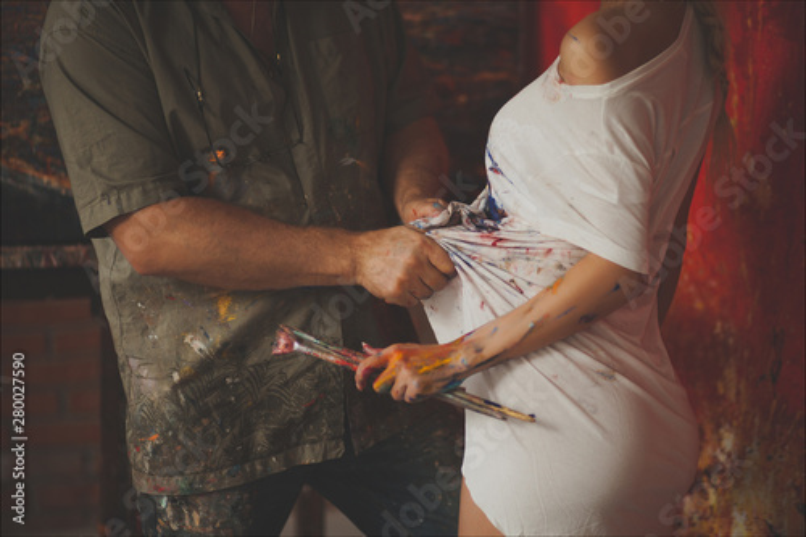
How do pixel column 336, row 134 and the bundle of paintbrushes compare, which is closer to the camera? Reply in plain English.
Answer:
Pretty sure it's the bundle of paintbrushes.
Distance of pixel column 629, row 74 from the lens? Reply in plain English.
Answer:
1025 mm.
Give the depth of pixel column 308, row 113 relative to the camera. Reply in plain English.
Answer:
I'd say 1319 mm.
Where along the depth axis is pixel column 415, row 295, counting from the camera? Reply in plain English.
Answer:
Somewhere near 1167 mm.
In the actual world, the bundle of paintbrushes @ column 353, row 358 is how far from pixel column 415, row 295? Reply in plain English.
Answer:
Around 92 mm.
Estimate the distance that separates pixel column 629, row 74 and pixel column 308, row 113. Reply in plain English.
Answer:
My estimate is 424 mm.
